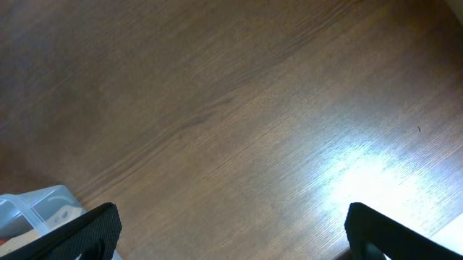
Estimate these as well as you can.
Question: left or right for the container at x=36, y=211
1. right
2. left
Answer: 2

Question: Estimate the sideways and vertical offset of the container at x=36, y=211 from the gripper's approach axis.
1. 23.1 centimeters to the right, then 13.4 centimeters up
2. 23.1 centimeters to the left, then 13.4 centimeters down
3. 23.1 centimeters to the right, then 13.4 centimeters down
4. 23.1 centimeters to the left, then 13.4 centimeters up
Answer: 2

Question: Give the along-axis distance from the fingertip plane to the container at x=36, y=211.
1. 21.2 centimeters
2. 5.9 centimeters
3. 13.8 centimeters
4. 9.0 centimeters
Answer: 3

